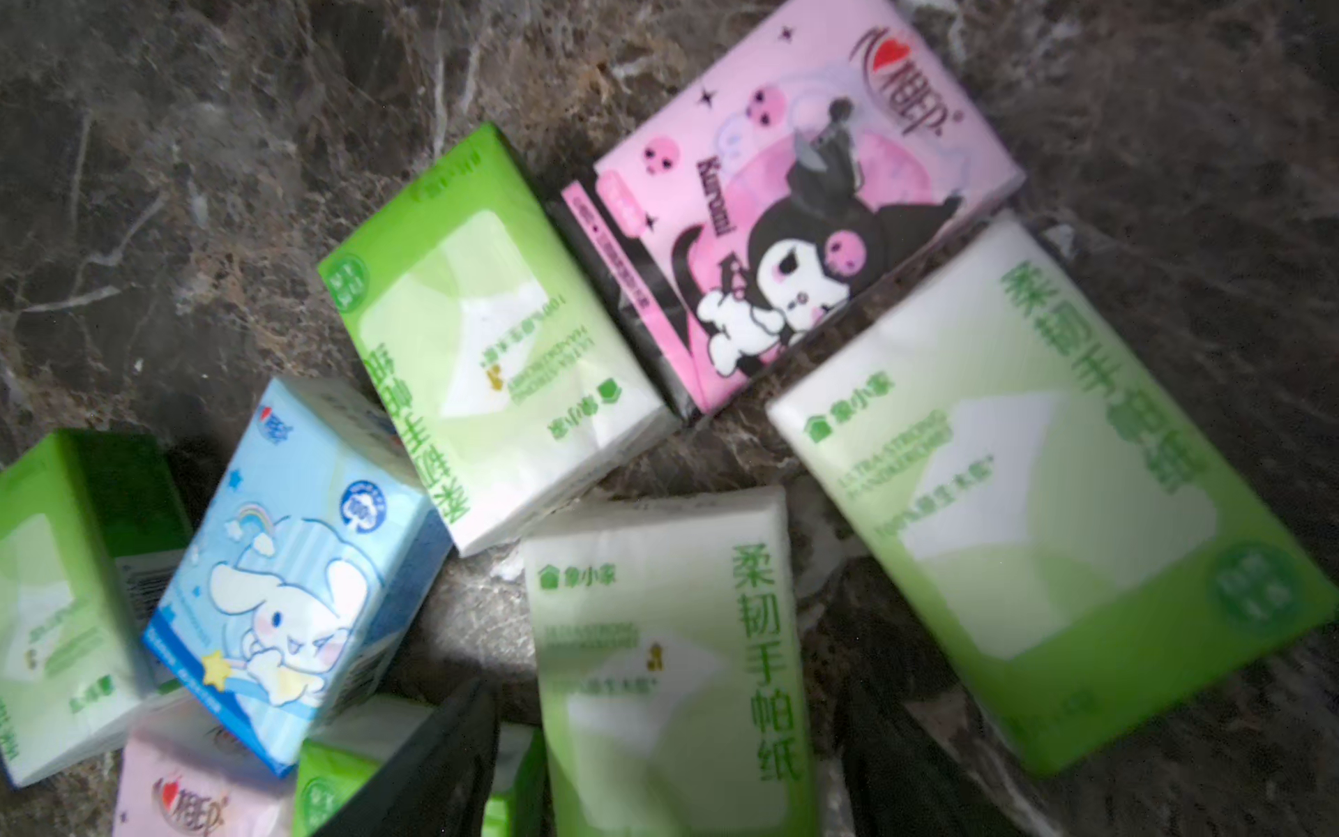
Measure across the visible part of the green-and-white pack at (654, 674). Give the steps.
Real size ≈ 5.1 cm
Edges: (539, 687), (800, 658)
Size in the image = √((800 − 539)² + (687 − 658)²) = 263 px
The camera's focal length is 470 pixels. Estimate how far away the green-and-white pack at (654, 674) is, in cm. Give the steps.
Distance from the camera = focal length × real size / size in the image = 470 × 5.1 / 263 = 9.1 cm
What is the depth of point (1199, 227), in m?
0.098
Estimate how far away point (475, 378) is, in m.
0.097
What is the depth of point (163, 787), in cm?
11.0
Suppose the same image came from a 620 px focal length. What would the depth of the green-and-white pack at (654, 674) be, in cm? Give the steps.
Distance from the camera = focal length × real size / size in the image = 620 × 5.1 / 263 = 12.0 cm
